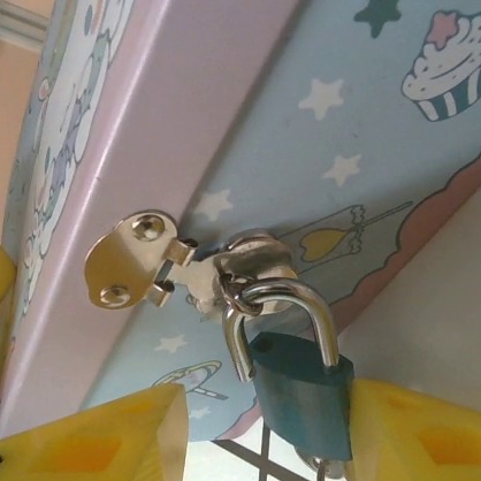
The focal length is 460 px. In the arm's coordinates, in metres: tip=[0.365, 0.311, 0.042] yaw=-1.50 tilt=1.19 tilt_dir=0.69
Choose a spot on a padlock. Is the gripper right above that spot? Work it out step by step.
Padlock: at (300, 376)
Where the gripper would land: (277, 405)
Gap right in the image: about 0.008 m
Gap up in the image: about 0.004 m
Image right, in the arm's axes = (cos(yaw), sin(yaw)) = (cos(-1.50), sin(-1.50)) = (0.071, -0.997)
Image up, in the arm's axes = (-sin(yaw), cos(yaw)) = (0.997, 0.071)
Move = gap right * image right + gap up * image up = 0.008 * (0.071, -0.997) + 0.004 * (0.997, 0.071) = (0.005, -0.008) m
New position = tip + move = (0.365, 0.311) + (0.005, -0.008) = (0.370, 0.303) m
Length of the move = sqrt(0.005^2 + (-0.008)^2) = 0.009 m
Lined up (within 0.02 m)? 0.009 < 0.02, so yes
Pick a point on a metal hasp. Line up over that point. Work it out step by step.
Metal hasp: at (137, 264)
Where the gripper would land: (277, 405)
Gap right in the image: about 0.010 m (as if seen from straight overhead; perspective puts the point's pixel left of the landing spot)
Gap up in the image: about 0.021 m
Image right, in the arm's axes = (cos(yaw), sin(yaw)) = (cos(-1.50), sin(-1.50)) = (0.071, -0.997)
Image up, in the arm's axes = (-sin(yaw), cos(yaw)) = (0.997, 0.071)
Move = gap right * image right + gap up * image up = 0.010 * (0.071, -0.997) + 0.021 * (0.997, 0.071) = (0.022, -0.008) m
New position = tip + move = (0.365, 0.311) + (0.022, -0.008) = (0.387, 0.303) m
Length of the move = sqrt(0.022^2 + (-0.008)^2) = 0.023 m
Lined up to begin with (within 0.02 m)? 0.023 >= 0.02, so no
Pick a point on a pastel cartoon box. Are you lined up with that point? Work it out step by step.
Pastel cartoon box: at (329, 105)
Where the gripper would land: (277, 405)
Gap right in the image: about 0.041 m
Gap up in the image: about 0.041 m
Image right, in the arm's axes = (cos(yaw), sin(yaw)) = (cos(-1.50), sin(-1.50)) = (0.071, -0.997)
Image up, in the arm's axes = (-sin(yaw), cos(yaw)) = (0.997, 0.071)
Move = gap right * image right + gap up * image up = 0.041 * (0.071, -0.997) + 0.041 * (0.997, 0.071) = (0.044, -0.038) m
New position = tip + move = (0.365, 0.311) + (0.044, -0.038) = (0.409, 0.273) m
Length of the move = sqrt(0.044^2 + (-0.038)^2) = 0.058 m
Lined up (within 0.02 m)? 0.058 >= 0.02, so no
